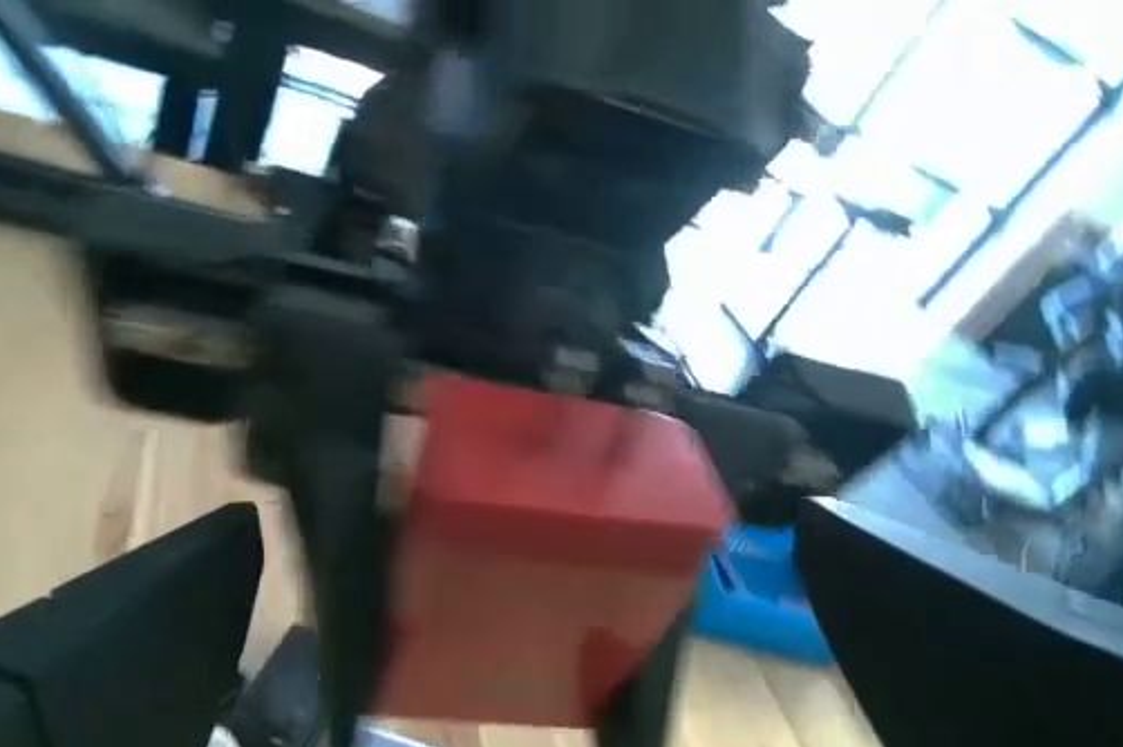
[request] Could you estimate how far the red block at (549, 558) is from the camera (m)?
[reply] 0.106 meters
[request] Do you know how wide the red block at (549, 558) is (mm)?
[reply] 46 millimeters
